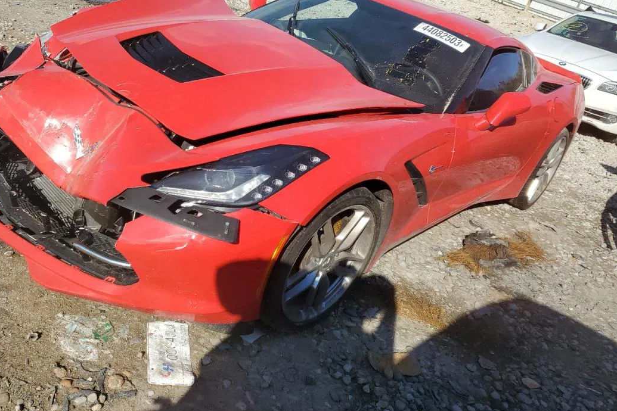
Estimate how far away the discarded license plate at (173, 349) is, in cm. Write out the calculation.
Endpoints: (170, 320), (170, 385)
Real size ~ 28.8 cm
Size in pixels = 385 - 320 = 65 px
Focal length ~ 570 px
Distance = focal length * real size / size in pixels = 570 * 28.8 / 65 = 252.6 cm
